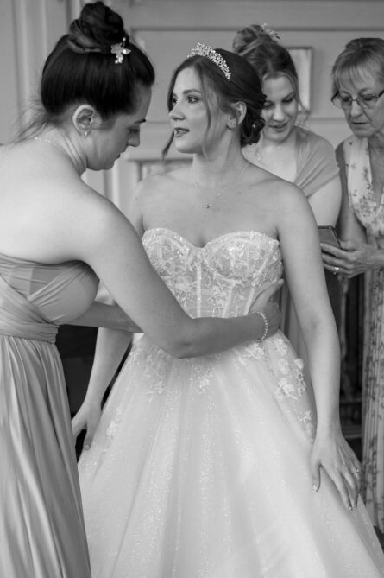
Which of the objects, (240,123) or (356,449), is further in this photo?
(356,449)

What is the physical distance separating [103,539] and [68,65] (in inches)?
43.9

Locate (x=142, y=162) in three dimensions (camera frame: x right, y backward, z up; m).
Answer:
(-0.26, -4.33, 0.67)

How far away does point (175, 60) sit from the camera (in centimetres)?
425

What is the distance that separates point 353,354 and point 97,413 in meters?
2.35

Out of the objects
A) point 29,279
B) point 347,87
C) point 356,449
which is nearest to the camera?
point 29,279

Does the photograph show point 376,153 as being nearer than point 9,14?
Yes

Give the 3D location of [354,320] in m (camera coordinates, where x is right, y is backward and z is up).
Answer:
(0.83, -4.20, -0.16)

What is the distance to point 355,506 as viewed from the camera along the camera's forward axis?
1872mm

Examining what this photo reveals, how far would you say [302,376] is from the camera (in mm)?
2052

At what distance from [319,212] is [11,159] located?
4.46ft

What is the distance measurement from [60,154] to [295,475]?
0.90 metres

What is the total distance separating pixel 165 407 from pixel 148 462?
0.45ft

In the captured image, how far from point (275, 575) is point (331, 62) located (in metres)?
3.27

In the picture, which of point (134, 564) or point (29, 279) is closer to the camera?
point (29, 279)

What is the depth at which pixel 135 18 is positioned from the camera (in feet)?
13.6

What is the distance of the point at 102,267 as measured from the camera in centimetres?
139

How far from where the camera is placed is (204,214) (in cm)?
204

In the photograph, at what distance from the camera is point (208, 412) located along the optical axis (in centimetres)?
197

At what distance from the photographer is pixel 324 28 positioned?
434 centimetres

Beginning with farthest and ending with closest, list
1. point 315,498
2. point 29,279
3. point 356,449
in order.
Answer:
1. point 356,449
2. point 315,498
3. point 29,279

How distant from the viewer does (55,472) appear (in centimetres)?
148

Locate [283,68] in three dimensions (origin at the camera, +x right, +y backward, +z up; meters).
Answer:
(0.29, -2.53, 0.69)
